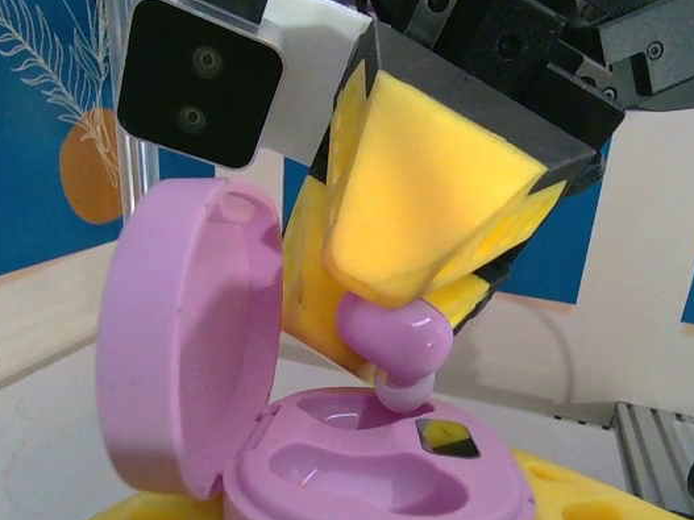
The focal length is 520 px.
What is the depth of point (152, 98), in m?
0.147
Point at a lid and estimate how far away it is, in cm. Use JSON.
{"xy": [179, 344], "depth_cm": 6.5}
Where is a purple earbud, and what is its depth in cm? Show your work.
Pixel: (397, 344)
Edges: (367, 360), (441, 314)
Size in pixels = √((441 − 367)² + (360 − 314)²) = 87 px
True size ≈ 1.5 cm
Depth = focal length × true size ÷ size in pixels = 520 × 1.5 ÷ 87 = 9.0 cm
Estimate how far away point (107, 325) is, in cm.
6.3
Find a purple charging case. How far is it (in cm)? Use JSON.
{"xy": [383, 515], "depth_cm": 6.5}
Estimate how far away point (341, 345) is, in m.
0.096
